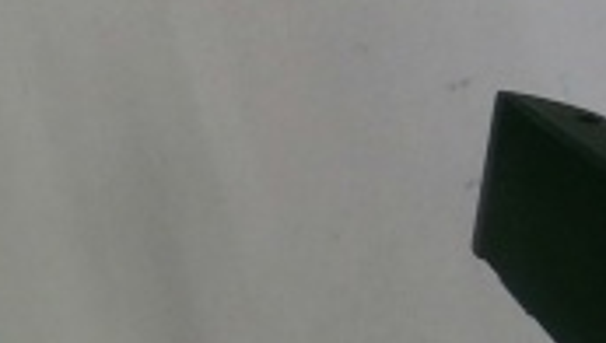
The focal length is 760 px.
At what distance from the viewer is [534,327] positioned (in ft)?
0.73

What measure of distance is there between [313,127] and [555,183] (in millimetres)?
118

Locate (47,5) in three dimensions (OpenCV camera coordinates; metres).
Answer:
(-0.069, -0.045, 0.195)

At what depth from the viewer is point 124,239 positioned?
0.651 ft

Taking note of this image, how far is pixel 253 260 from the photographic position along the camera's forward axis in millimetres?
206

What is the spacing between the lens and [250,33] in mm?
208

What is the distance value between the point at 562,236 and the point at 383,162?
0.392 feet

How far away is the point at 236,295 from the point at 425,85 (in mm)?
76

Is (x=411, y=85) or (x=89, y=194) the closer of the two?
(x=89, y=194)

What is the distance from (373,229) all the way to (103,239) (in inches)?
2.81

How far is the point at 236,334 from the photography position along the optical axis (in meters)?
0.20

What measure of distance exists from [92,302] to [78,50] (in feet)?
0.22

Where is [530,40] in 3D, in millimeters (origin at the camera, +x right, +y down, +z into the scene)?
(60, -37, 225)

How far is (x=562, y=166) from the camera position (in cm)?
9.4

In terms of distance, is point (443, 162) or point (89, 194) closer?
point (89, 194)

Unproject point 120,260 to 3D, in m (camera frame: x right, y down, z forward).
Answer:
(-0.048, 0.024, 0.198)

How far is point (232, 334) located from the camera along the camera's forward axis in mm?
204

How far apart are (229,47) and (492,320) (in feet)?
0.33

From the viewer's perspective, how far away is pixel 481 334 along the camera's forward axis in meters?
0.22

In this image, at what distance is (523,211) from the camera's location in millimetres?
102
